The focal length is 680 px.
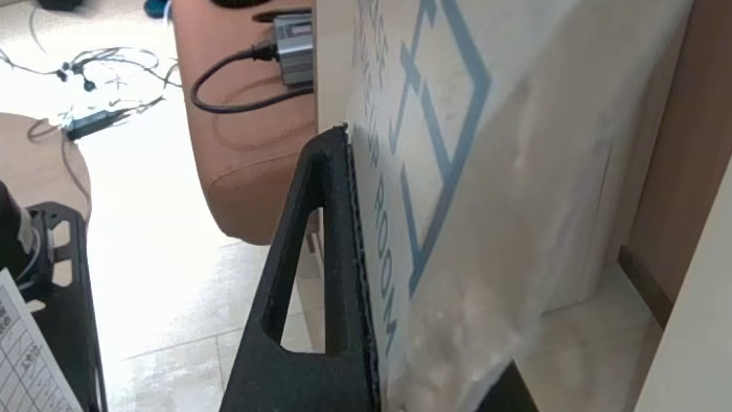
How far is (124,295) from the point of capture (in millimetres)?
1233

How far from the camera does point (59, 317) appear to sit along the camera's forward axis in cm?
52.5

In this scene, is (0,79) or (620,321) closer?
(620,321)

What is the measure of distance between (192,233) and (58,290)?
75.8 centimetres

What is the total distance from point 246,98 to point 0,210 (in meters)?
0.422

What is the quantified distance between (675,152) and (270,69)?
55.3 centimetres

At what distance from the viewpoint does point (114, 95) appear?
1.667m

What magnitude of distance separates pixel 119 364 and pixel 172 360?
0.342ft

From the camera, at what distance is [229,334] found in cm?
112.7

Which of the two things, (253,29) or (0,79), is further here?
(0,79)

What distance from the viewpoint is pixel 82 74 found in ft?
5.770

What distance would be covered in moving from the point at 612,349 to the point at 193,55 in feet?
2.451

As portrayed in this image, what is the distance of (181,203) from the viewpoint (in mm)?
1362

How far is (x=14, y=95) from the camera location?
1.751 metres

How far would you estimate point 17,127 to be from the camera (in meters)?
1.612

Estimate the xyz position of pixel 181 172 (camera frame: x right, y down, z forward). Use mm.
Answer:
(-407, -74, 1432)

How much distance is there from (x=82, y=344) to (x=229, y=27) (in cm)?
60.9

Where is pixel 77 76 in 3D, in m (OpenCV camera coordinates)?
(-0.792, -0.354, 1.754)

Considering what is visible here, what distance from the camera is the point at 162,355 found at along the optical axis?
1.126 metres

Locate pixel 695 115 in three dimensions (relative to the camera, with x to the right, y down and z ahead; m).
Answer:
(0.405, -0.113, 0.886)
